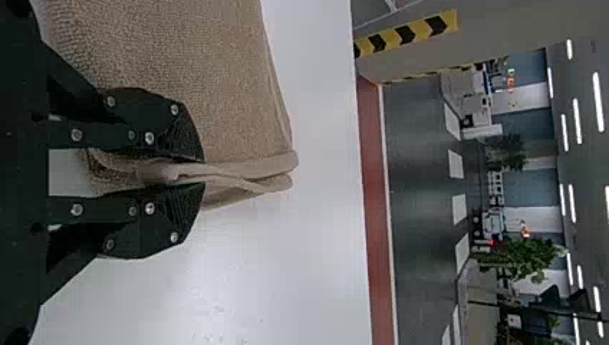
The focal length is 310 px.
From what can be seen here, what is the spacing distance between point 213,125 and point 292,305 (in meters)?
0.195

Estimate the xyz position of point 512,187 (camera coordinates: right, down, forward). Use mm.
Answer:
(7620, 616, 11626)

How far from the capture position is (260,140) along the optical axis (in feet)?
0.906

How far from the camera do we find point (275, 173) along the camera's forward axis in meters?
0.279

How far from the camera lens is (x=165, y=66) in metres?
0.206

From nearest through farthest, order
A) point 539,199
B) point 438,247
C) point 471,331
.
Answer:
1. point 438,247
2. point 471,331
3. point 539,199

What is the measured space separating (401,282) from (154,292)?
11.138 feet

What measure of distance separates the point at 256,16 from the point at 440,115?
6.025m

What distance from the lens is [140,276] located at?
7.65 inches

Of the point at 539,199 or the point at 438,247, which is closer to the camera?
the point at 438,247

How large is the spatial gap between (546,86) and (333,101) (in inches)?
523.89

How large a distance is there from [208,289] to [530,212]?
13.773 meters

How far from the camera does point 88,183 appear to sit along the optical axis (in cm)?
17.6

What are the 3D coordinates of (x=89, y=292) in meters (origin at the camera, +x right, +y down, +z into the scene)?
(-0.122, 0.067, 0.171)

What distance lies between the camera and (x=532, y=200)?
11281 mm

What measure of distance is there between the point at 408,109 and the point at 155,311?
4.100 meters

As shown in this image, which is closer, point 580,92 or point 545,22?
point 545,22

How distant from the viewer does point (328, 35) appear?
1.370 feet

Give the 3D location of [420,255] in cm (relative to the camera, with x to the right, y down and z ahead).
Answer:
(138.5, 104.8, 388.3)

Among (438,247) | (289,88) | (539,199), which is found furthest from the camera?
(539,199)

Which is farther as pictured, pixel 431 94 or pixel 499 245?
pixel 499 245

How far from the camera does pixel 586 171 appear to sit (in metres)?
7.755

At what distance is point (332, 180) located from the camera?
398mm
